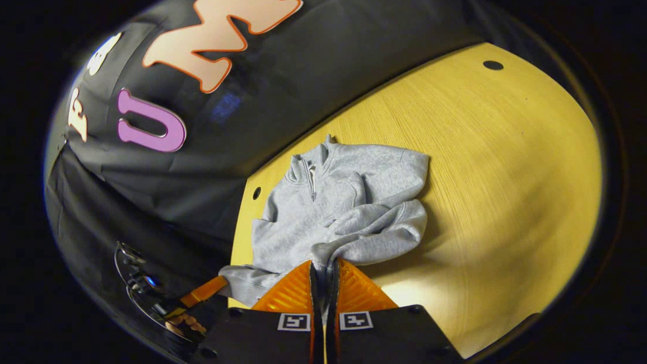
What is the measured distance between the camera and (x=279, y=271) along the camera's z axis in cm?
35.1

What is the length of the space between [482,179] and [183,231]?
119.5 cm

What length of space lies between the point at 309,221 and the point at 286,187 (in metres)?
0.180

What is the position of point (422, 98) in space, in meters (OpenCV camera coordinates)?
(0.237, -0.227, 0.364)

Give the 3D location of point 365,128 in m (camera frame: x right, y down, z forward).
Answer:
(0.107, -0.155, 0.456)

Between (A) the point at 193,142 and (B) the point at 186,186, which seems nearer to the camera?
(A) the point at 193,142

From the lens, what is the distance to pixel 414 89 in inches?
15.54

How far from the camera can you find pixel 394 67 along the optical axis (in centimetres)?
39.3

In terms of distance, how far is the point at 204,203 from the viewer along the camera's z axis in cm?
76.6

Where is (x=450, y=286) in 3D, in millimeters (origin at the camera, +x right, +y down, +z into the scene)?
(170, 157, 169)

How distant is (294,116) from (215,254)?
899mm

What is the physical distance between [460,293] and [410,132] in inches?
13.66

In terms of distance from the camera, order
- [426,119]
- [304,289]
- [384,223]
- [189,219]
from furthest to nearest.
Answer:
[189,219] → [426,119] → [384,223] → [304,289]

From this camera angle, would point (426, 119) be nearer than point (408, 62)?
Yes

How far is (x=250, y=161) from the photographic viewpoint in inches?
25.78

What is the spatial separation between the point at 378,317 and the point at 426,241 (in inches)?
8.46

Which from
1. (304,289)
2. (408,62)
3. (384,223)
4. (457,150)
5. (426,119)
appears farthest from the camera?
(408,62)

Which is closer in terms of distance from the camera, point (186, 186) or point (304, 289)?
point (304, 289)

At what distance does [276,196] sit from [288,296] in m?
0.452

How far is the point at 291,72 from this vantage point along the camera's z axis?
1.259ft

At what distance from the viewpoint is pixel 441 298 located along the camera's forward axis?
165 mm

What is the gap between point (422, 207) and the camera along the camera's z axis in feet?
0.726

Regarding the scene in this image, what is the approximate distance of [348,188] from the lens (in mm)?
329
